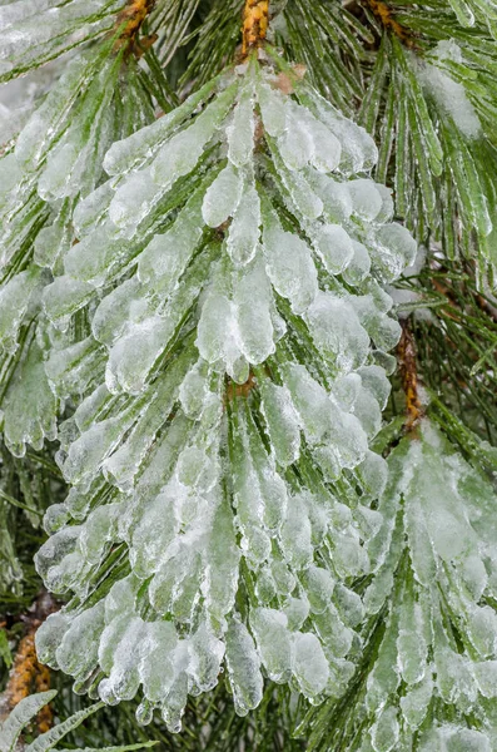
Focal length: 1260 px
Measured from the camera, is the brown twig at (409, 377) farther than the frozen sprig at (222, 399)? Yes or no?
Yes.

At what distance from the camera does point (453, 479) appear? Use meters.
Maybe 0.628 meters.

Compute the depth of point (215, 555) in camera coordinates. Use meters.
Maybe 0.512 meters.

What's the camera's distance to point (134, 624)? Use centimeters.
52.7 centimeters or so.

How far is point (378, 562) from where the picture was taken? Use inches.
Looks like 23.4 inches.

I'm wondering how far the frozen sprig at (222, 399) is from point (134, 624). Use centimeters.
approx 10.1 centimeters

